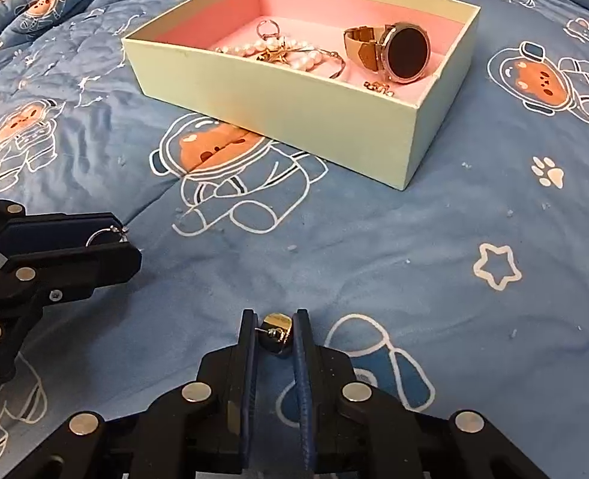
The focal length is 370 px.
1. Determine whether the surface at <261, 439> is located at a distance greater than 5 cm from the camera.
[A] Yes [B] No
A
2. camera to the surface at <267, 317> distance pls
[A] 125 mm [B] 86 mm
A
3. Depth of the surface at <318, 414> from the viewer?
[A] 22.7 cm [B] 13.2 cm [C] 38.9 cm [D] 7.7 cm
D
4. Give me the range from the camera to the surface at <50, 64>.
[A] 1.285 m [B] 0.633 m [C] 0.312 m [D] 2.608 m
C
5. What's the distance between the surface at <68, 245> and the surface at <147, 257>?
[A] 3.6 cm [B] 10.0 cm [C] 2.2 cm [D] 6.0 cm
A
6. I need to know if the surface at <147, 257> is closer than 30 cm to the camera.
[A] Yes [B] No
A
